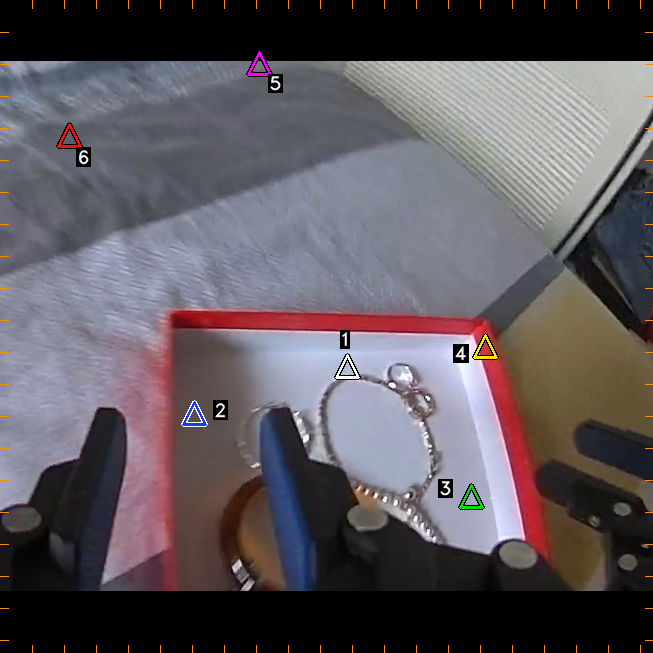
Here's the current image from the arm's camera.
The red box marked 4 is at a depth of 327 millimeters.
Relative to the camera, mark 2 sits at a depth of 264 millimeters.
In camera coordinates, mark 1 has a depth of 318 millimeters.
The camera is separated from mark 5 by 520 millimeters.
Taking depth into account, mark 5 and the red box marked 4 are 399 millimeters apart.
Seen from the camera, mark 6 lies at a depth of 355 millimeters.
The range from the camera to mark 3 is 303 millimeters.
